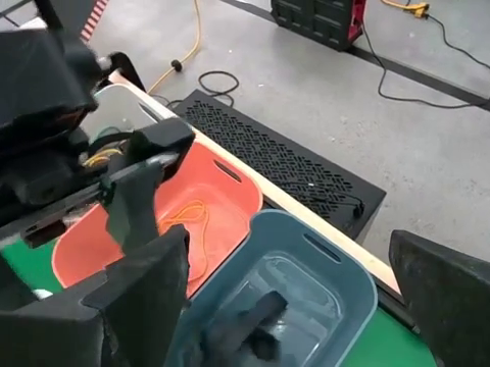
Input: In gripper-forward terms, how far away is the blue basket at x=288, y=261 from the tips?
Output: 23.0 cm
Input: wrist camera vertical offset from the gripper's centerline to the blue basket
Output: 16.1 cm down
